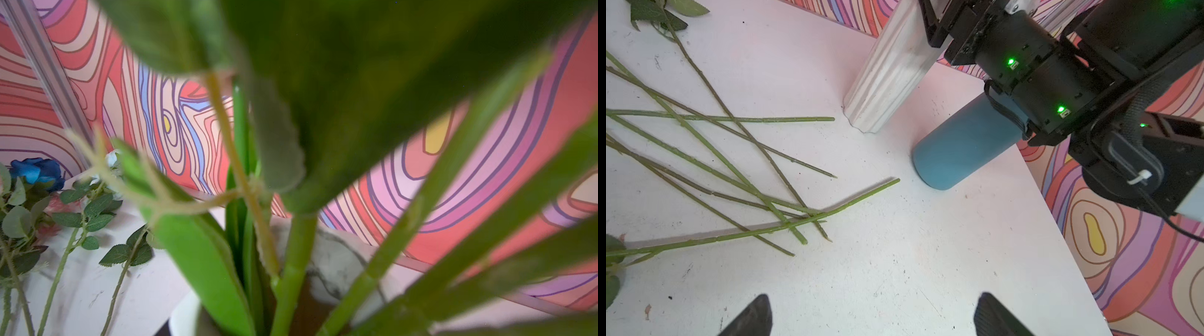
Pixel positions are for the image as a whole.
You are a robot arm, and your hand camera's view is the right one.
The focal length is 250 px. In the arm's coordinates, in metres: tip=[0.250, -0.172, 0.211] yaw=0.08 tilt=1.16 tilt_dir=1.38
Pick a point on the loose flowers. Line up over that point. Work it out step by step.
Loose flowers: pixel (710, 165)
Going straight down, the gripper lands at: (763, 335)
Offset right in the picture ≈ -0.094 m
Offset up in the picture ≈ 0.147 m
Picture right, in the arm's axes = (cos(yaw), sin(yaw)) = (cos(0.08), sin(0.08)) = (0.997, 0.080)
Picture up, in the arm's axes = (-sin(yaw), cos(yaw)) = (-0.080, 0.997)
Move = offset right × picture right + offset up × picture up = -0.094 × (0.997, 0.080) + 0.147 × (-0.080, 0.997) = (-0.105, 0.139) m
New position = tip + move = (0.250, -0.172) + (-0.105, 0.139) = (0.145, -0.033) m
Distance to move = √((-0.105)² + 0.139²) = 0.174 m
Lined up already (within 0.02 m)? 0.174 ≥ 0.02, so no
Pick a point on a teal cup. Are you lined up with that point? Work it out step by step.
Teal cup: pixel (959, 147)
Going straight down, the gripper lands at: (763, 335)
Offset right in the picture ≈ 0.211 m
Offset up in the picture ≈ 0.230 m
Picture right, in the arm's axes = (cos(yaw), sin(yaw)) = (cos(0.08), sin(0.08)) = (0.997, 0.080)
Picture up, in the arm's axes = (-sin(yaw), cos(yaw)) = (-0.080, 0.997)
Move = offset right × picture right + offset up × picture up = 0.211 × (0.997, 0.080) + 0.230 × (-0.080, 0.997) = (0.192, 0.246) m
New position = tip + move = (0.250, -0.172) + (0.192, 0.246) = (0.442, 0.074) m
Distance to move = √(0.192² + 0.246²) = 0.312 m
Lined up (within 0.02 m)? 0.312 ≥ 0.02, so no
